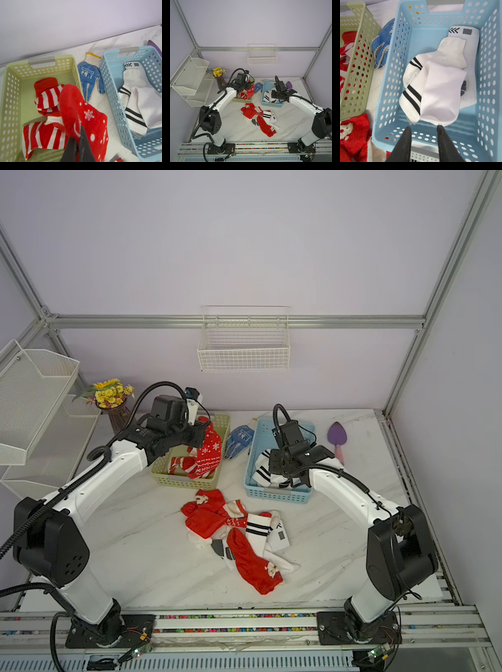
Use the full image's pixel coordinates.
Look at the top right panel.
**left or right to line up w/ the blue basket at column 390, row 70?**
left

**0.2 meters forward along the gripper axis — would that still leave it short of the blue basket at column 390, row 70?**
no

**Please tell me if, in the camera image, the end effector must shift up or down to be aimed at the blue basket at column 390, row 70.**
up

